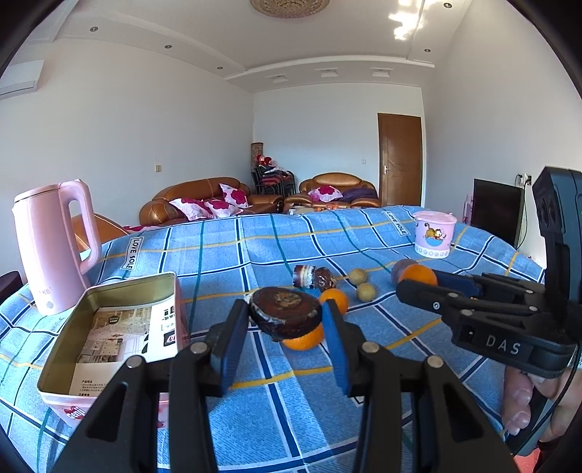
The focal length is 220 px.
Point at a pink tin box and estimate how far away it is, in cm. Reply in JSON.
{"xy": [150, 294], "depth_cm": 26.9}
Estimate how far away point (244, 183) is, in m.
4.145
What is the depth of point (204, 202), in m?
2.478
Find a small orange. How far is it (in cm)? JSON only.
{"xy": [342, 298], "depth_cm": 24.4}
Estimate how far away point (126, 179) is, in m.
1.929
